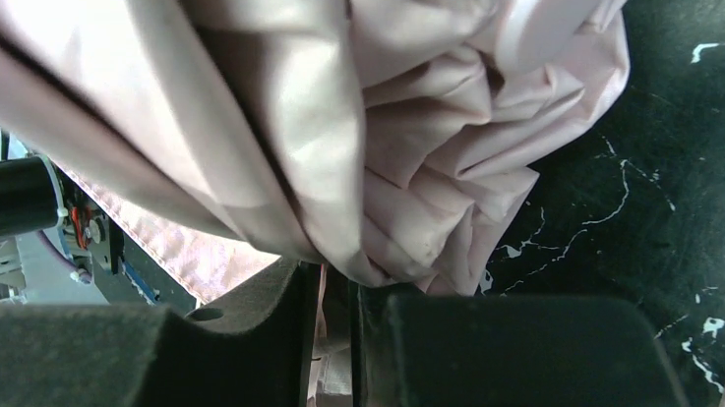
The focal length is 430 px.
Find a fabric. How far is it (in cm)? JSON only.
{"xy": [263, 87], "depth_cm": 6.5}
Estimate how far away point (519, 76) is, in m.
0.081
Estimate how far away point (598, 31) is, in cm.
8.6
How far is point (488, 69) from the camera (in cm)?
8.2
